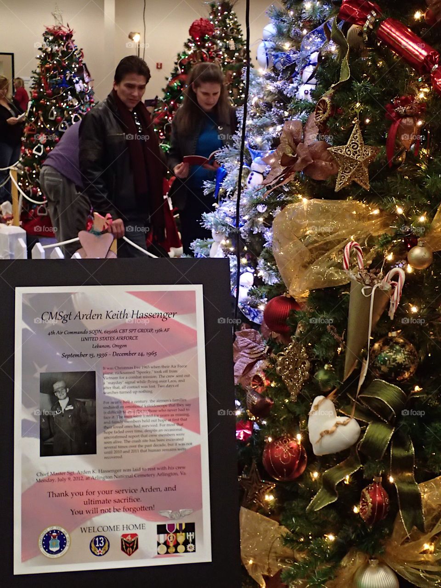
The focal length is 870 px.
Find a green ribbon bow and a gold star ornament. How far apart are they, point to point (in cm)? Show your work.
Green ribbon bow: at (375, 448), depth ≈ 139.6 cm
Gold star ornament: at (354, 161), depth ≈ 146.9 cm
Difference in the image plane ≈ 47.5 cm
Depth difference = 146.9 − 139.6 = 7.3 cm
Distance = √(difference in the image plane² + depth difference²) = √(47.5² + 7.3²) = 48.1 cm
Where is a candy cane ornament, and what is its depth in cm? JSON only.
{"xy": [396, 288], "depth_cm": 140.2}
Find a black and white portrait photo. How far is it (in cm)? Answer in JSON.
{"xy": [67, 413], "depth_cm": 132.1}
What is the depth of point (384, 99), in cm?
149.8
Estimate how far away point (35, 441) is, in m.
1.311
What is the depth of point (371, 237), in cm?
150.3
